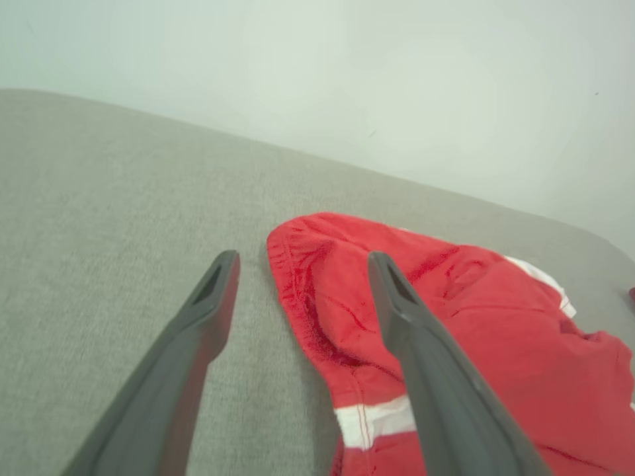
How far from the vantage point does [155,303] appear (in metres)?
0.195

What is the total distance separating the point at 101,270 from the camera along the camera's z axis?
19.8 cm

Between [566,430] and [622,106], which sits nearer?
[566,430]

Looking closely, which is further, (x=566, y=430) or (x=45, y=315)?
(x=566, y=430)

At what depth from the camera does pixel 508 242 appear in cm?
42.0

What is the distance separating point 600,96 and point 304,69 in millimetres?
562

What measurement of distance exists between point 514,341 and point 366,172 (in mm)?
301

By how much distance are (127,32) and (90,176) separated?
1.182 ft

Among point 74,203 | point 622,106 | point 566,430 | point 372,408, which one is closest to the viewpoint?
point 372,408

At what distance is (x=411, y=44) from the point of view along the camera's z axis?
21.21 inches

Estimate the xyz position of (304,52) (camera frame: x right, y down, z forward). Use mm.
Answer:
(-21, -303, 528)

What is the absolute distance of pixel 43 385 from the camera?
0.146 m

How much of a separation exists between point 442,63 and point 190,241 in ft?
1.765

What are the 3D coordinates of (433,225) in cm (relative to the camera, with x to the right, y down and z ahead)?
(13.4, -1.4, 38.2)

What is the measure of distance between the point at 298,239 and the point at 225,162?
6.68 inches

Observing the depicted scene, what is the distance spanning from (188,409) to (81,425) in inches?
5.10

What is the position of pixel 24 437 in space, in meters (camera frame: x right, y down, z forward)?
(-0.138, 0.095, 0.130)

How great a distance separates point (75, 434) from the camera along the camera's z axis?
138mm

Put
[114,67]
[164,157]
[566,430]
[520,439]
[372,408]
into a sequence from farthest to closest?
1. [114,67]
2. [164,157]
3. [566,430]
4. [372,408]
5. [520,439]

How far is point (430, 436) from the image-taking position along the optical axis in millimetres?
66

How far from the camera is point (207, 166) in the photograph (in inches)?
12.71

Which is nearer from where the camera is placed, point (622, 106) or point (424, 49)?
point (424, 49)

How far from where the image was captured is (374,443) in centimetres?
15.8
